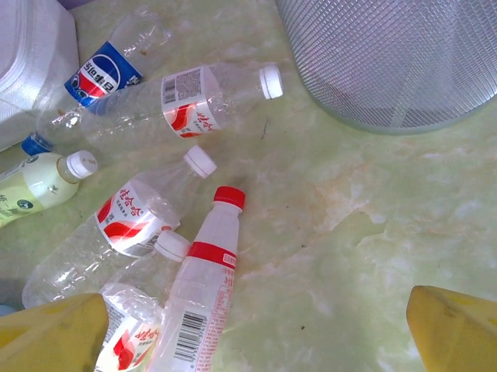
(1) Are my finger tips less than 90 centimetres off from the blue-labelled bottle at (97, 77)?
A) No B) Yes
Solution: B)
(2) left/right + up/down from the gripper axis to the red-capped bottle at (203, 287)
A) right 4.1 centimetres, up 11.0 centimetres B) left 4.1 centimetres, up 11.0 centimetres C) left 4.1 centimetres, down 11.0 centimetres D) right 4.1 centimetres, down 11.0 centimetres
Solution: C)
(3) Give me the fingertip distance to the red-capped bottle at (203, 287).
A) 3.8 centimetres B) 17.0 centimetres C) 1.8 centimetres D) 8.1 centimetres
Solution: B)
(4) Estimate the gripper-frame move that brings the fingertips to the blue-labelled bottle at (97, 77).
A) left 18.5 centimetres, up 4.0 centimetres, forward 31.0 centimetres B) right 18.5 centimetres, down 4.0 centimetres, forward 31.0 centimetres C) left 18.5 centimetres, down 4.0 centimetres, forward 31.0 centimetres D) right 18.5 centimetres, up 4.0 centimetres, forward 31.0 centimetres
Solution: A)
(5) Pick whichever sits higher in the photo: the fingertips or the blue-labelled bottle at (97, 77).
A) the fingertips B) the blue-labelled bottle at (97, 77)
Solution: B)
